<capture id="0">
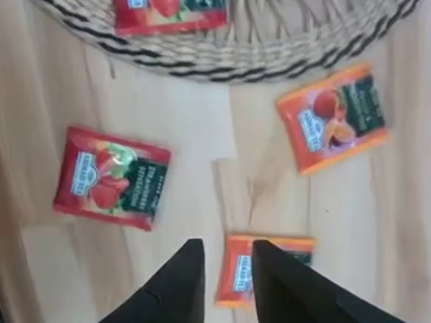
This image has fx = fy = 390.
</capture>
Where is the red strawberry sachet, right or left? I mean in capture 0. left
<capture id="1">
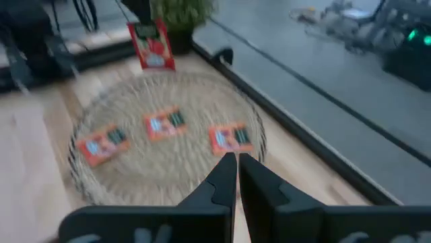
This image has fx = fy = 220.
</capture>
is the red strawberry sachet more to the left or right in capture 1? left
